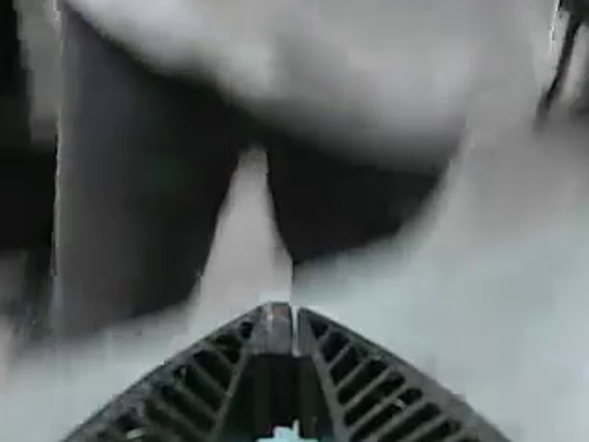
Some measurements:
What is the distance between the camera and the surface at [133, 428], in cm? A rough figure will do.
It's 10 cm away.
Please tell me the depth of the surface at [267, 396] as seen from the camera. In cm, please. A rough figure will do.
About 12 cm from the camera.
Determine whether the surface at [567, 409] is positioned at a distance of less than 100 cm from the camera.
yes
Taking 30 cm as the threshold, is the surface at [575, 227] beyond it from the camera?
yes
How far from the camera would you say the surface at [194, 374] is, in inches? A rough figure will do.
Approximately 4 in.
